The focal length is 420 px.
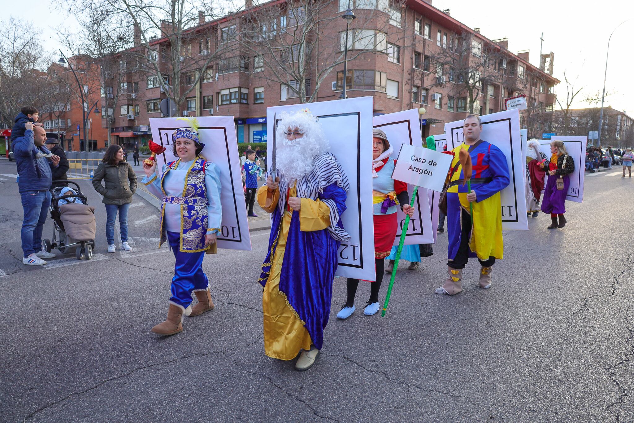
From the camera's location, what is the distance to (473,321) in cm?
384

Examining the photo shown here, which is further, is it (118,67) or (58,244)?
(118,67)

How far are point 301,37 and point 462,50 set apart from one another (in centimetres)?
1886

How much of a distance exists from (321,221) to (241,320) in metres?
1.57

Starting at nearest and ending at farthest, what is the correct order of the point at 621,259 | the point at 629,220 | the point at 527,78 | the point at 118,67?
the point at 621,259 < the point at 629,220 < the point at 118,67 < the point at 527,78

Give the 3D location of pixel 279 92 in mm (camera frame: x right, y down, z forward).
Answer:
(-3049, -9636, 34438)

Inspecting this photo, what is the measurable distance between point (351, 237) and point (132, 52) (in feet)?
58.9

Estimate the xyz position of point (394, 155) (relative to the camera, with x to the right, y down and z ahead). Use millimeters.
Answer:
(706, -512, 3885)

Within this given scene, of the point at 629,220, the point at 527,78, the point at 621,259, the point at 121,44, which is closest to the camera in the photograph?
the point at 621,259

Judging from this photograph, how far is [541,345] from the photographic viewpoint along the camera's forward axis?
335cm

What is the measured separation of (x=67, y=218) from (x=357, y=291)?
13.8ft

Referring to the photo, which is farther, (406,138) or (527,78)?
(527,78)

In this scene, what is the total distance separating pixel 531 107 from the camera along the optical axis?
145 ft

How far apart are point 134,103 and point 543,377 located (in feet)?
174

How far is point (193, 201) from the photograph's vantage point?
3.46 meters

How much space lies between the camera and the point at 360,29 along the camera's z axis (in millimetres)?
18312

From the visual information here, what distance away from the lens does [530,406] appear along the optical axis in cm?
255

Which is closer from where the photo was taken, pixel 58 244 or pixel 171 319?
pixel 171 319

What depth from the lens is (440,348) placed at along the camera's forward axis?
3.30 metres

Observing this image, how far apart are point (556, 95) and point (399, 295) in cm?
4219

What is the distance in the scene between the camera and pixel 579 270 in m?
5.56

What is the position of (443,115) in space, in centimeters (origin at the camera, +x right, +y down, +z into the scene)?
(1166, -880, 3906)

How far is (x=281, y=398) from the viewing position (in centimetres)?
261
